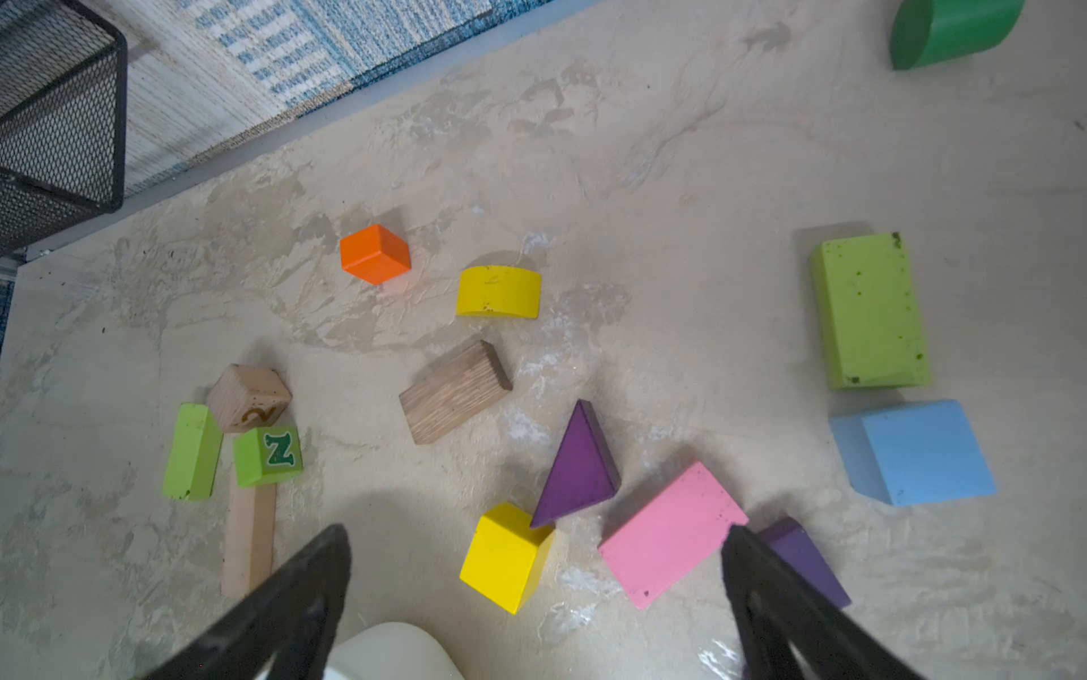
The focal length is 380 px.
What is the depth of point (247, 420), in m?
0.250
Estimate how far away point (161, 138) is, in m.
0.352
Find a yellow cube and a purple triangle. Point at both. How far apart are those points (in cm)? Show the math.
Yellow cube: at (507, 556), depth ≈ 17.3 cm
Purple triangle: at (579, 465), depth ≈ 17.1 cm
Difference in the image plane ≈ 5.1 cm
Depth difference = 17.3 − 17.1 = 0.2 cm
Total distance = √(difference in the image plane² + depth difference²) = √(5.1² + 0.2²) = 5.1 cm
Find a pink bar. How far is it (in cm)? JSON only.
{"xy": [670, 533], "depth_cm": 16.8}
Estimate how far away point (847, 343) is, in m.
0.160
